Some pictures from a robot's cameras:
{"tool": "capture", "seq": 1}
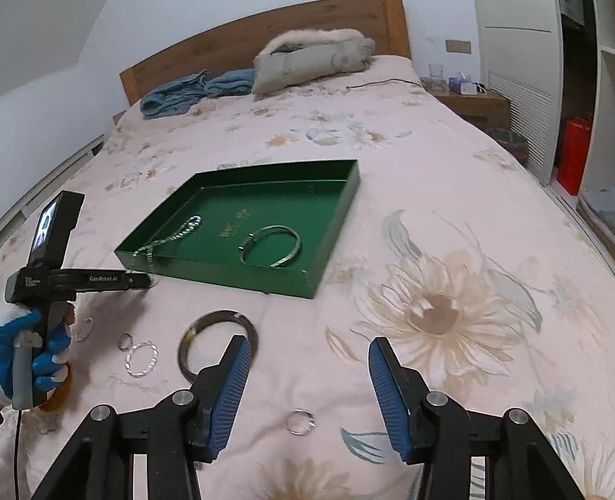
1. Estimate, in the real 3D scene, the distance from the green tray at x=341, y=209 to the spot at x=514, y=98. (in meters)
around 1.483 m
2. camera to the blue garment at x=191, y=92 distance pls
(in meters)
around 1.268 m
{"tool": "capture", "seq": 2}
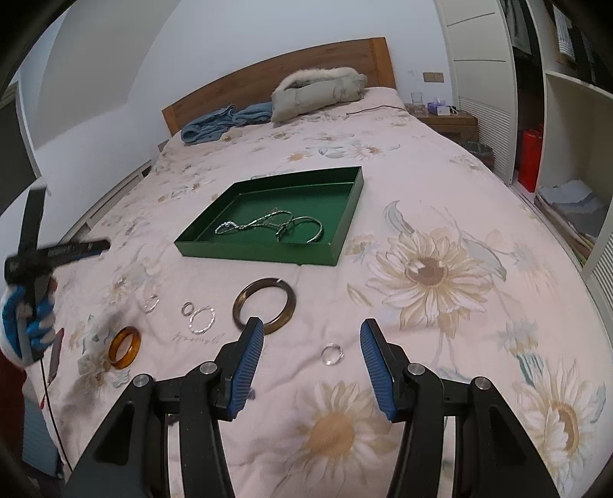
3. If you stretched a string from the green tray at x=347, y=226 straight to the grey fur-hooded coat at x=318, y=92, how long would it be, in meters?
around 1.081 m
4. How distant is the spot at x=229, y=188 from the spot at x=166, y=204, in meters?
around 0.352 m
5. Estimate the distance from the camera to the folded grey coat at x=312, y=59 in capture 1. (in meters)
around 1.025 m
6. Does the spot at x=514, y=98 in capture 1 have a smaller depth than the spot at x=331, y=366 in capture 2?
no
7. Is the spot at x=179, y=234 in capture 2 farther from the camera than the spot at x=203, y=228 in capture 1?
yes
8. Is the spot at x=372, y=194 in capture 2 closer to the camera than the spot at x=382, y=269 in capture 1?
no
